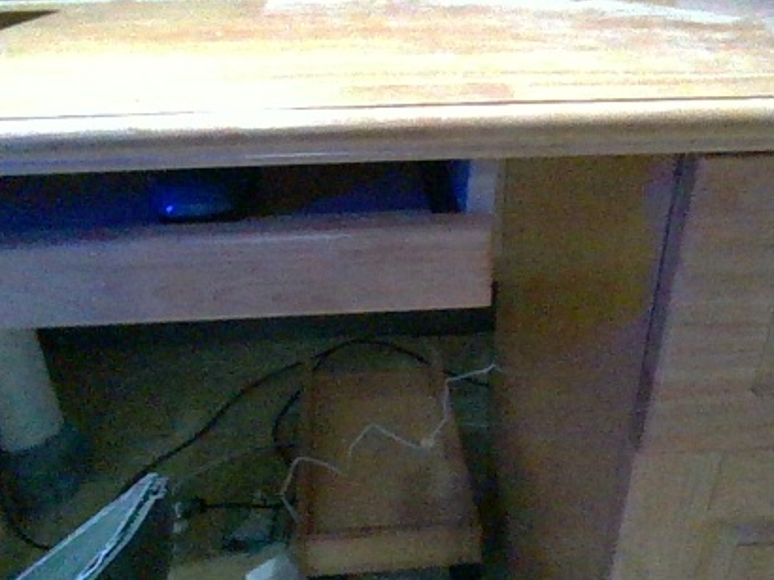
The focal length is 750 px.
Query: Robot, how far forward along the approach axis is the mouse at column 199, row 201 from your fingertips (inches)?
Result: Around 11 inches to go.
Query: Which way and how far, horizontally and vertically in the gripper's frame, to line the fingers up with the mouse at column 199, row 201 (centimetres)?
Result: It's 11 centimetres left and 6 centimetres down in the gripper's frame.
